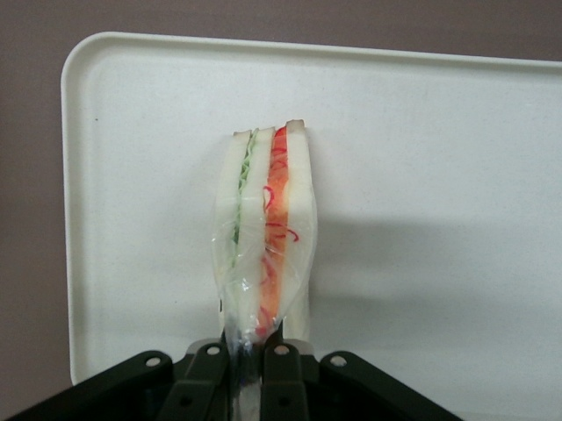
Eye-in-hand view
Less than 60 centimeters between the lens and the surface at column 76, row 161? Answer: yep
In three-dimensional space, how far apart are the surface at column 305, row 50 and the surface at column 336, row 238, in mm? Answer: Estimated: 124 millimeters.
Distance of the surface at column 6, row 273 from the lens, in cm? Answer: I'd say 24.7 centimeters.
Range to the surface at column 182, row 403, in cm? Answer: I'd say 8.6 centimeters.
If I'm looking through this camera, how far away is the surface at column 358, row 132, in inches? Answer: Estimated at 8.8 inches.
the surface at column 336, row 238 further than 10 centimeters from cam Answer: yep
